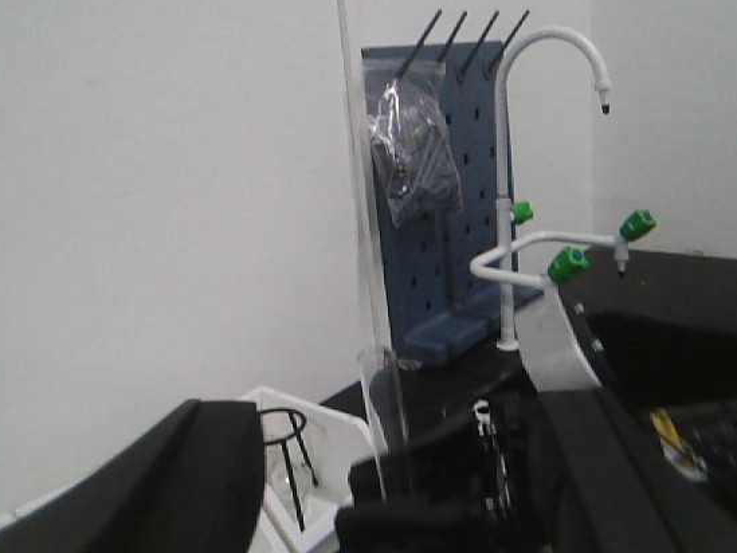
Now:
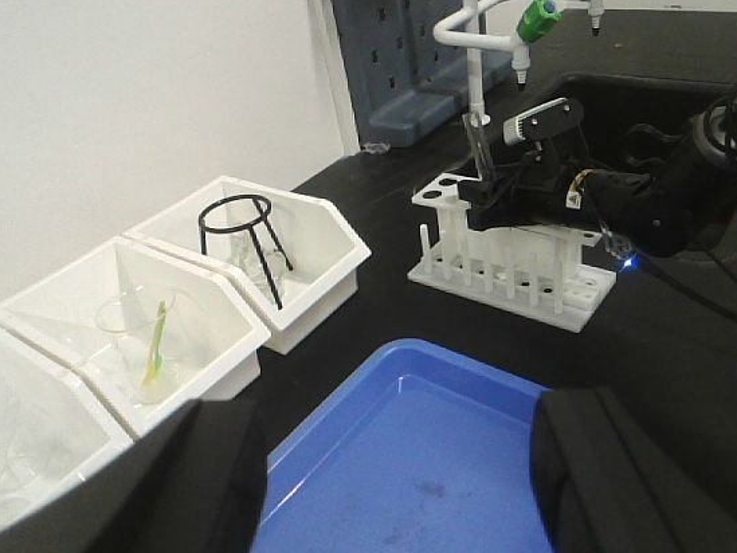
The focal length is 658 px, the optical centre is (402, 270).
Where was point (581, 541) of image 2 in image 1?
on the gripper
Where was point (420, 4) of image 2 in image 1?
[459, 239]
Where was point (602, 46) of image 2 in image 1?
[628, 284]
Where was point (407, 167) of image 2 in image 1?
[439, 384]
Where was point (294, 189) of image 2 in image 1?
[328, 402]
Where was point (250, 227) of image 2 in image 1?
[283, 442]
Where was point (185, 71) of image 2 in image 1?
[243, 288]
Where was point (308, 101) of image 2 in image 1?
[349, 318]
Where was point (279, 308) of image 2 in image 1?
[302, 529]
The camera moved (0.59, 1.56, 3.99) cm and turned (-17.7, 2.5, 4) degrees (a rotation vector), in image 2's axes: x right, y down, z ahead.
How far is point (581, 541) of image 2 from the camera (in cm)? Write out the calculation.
Same point in image 1: it moves with the camera, so can't triangulate
Estimated depth: about 8.5 cm
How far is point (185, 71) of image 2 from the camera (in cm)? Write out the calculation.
Same point in image 1: (243, 288)
Lens distortion: small
Without the rotation = (243, 288) rotated by (17.7, -2.5, -4) degrees = (200, 92)
Shift in y = 92 - 71 = 21 px
Pixels from centre = 92 - 270 = -178 px
Depth = (focal length * move down - pixels from centre * move ahead) / shift = (658 * 1.56 - (-178) * 3.99) / 21 = (1026.48 - (-710.22)) / 21 = 1736.7 / 21 = 82.7 cm
